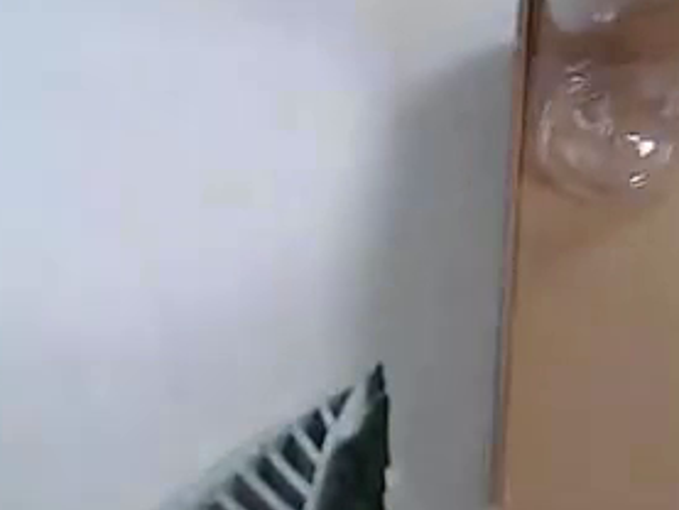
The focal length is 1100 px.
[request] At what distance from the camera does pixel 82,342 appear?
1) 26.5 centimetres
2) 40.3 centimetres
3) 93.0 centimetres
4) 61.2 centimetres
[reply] 1) 26.5 centimetres
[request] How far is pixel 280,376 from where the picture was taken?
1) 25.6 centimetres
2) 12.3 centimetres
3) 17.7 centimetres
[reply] 1) 25.6 centimetres
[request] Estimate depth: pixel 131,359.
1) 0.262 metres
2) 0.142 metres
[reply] 1) 0.262 metres
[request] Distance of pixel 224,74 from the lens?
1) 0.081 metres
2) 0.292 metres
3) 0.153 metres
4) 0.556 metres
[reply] 2) 0.292 metres
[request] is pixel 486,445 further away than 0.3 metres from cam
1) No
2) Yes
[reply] 1) No
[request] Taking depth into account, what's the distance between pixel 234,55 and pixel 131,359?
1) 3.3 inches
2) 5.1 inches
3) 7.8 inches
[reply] 1) 3.3 inches
